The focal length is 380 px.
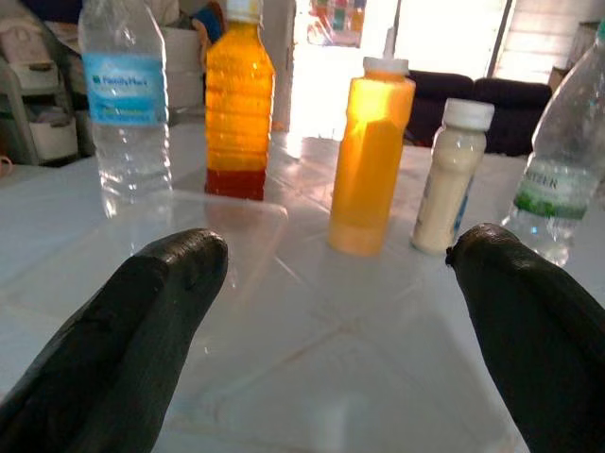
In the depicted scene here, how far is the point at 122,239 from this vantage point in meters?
0.307

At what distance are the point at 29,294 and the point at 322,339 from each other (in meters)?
0.178

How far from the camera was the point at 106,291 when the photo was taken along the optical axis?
0.062 metres

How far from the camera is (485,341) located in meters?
0.084

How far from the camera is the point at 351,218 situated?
1.111ft

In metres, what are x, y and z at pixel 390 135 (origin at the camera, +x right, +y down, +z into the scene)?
(0.071, -0.069, 0.305)

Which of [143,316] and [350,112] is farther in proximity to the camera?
[350,112]

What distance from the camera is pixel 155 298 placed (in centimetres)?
6.4

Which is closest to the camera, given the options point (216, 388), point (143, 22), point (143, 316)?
point (143, 316)

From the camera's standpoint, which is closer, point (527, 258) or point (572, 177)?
point (527, 258)

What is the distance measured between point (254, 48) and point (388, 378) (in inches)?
10.71

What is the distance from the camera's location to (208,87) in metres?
0.335

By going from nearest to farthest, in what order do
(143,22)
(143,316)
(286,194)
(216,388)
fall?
1. (143,316)
2. (216,388)
3. (143,22)
4. (286,194)

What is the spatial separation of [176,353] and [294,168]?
0.523 metres

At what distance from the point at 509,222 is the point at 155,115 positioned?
34.8cm

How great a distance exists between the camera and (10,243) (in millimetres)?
282

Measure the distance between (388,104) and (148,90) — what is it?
0.646 feet

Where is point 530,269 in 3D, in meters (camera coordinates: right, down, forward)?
(0.044, 0.009, 0.073)

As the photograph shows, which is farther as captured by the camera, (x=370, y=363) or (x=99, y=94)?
(x=99, y=94)

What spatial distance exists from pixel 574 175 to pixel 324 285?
0.227 meters

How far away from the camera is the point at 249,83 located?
12.85 inches

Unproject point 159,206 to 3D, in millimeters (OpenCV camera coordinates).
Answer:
(-135, -15, 359)

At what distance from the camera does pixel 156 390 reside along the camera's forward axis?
6.7 centimetres
